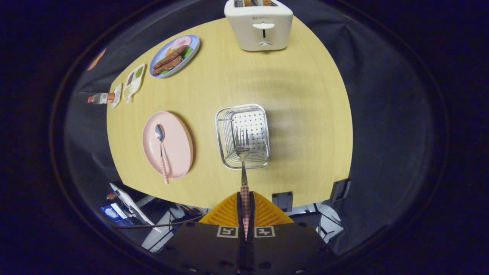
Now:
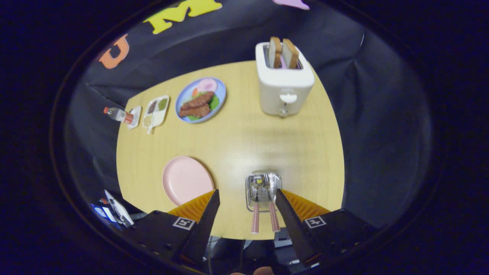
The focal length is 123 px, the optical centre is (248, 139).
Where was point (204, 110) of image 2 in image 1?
[176, 61]
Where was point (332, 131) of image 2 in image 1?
[329, 71]
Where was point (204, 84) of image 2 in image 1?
[178, 42]
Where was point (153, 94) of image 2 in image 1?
[131, 68]
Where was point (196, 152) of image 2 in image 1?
[171, 104]
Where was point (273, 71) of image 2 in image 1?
[242, 8]
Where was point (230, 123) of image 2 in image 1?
[206, 66]
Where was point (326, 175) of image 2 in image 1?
[329, 120]
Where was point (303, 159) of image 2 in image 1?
[298, 98]
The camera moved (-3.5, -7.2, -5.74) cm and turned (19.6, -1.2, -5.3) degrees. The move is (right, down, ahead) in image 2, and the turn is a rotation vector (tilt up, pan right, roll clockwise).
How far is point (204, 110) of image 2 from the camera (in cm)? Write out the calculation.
Match in image 1: (176, 61)
Lens distortion: too large to triangulate
Depth ≈ 35.9 cm
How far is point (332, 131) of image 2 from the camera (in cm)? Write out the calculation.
Match in image 1: (329, 71)
Lens distortion: too large to triangulate
Depth ≈ 32.5 cm
